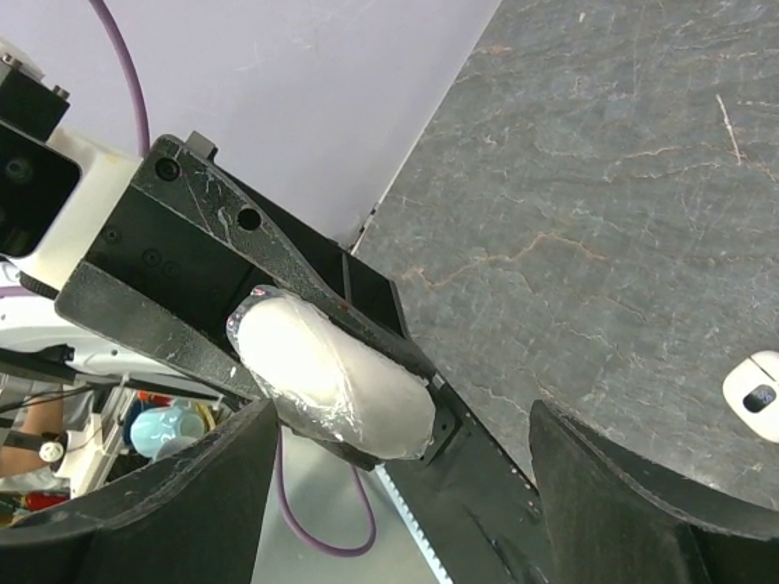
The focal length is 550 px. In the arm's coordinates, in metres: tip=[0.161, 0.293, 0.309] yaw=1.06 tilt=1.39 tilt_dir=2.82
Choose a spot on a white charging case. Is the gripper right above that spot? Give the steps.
White charging case: pixel (771, 391)
Spot straight below the gripper: (403, 412)
Offset right in the picture ≈ 0.034 m
Offset up in the picture ≈ 0.062 m
Picture right, in the arm's axes = (cos(yaw), sin(yaw)) = (cos(1.06), sin(1.06)) = (0.489, 0.872)
Picture up, in the arm's axes = (-sin(yaw), cos(yaw)) = (-0.872, 0.489)
Move = offset right · picture right + offset up · picture up = 0.034 · (0.489, 0.872) + 0.062 · (-0.872, 0.489) = (-0.037, 0.060) m
New position = tip + move = (0.161, 0.293) + (-0.037, 0.060) = (0.124, 0.353) m
Distance to move = √((-0.037)² + 0.060²) = 0.070 m
Lined up (within 0.02 m)? 0.070 ≥ 0.02, so no
